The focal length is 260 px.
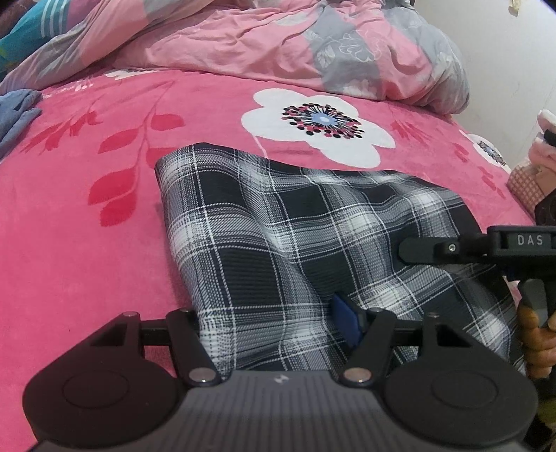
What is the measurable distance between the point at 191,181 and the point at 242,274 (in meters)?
0.069

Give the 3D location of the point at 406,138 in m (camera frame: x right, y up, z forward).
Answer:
(0.230, 0.160, 0.418)

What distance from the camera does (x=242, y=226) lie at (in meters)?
0.138

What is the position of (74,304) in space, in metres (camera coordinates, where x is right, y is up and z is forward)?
(-0.129, -0.048, 0.123)

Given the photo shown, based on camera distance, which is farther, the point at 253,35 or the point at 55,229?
the point at 253,35

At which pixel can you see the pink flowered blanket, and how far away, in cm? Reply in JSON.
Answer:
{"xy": [67, 243], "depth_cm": 15.1}

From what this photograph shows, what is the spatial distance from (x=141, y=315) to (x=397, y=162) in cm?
34.4

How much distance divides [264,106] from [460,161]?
40.0cm

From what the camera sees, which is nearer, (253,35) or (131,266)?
(131,266)

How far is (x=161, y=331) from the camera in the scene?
0.084 meters

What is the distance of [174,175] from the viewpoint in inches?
6.20

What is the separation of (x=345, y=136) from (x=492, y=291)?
279 mm

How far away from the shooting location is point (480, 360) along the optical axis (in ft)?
0.163

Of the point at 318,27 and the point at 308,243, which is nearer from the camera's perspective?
the point at 308,243

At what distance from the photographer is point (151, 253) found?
0.535 ft

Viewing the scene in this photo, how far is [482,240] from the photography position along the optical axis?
0.124 metres

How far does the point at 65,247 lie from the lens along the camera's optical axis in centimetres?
14.9

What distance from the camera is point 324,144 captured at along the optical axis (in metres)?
0.322

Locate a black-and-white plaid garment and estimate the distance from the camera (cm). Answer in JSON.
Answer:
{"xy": [296, 225], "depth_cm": 15.7}

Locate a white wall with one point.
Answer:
(507, 67)
